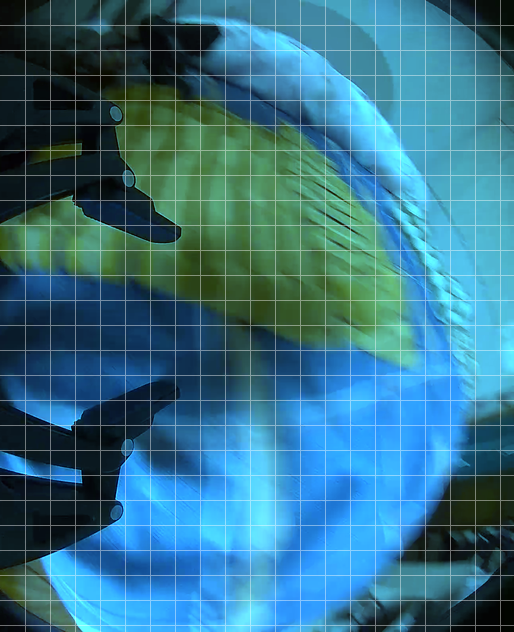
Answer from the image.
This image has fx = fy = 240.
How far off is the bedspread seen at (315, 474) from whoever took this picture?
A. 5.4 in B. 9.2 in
A
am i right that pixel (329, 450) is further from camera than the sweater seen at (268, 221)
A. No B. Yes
A
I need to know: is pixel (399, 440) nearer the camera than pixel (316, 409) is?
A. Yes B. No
B
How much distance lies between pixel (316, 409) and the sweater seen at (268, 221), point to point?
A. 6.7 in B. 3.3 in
A
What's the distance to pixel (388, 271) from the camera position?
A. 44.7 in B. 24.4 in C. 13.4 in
C
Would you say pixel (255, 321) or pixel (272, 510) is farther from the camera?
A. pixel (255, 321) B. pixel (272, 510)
A
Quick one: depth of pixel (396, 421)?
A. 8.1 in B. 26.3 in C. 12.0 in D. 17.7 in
A
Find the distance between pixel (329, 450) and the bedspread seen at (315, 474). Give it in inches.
0.9 in
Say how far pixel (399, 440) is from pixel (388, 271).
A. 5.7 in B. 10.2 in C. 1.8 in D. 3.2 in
B
